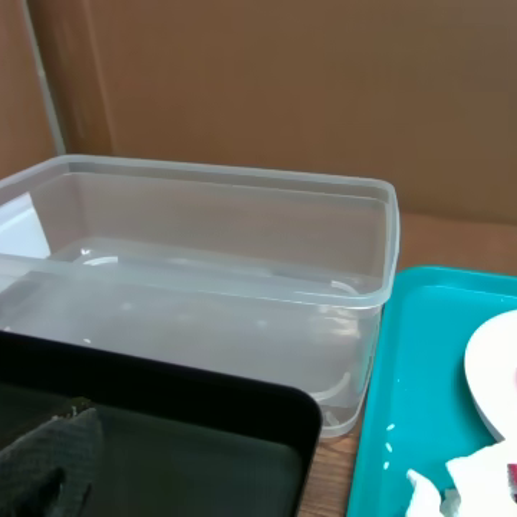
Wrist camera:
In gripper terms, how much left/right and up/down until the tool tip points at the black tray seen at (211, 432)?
Move 0.072 m left and 0.157 m down.
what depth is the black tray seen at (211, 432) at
Somewhere near 0.296 m.
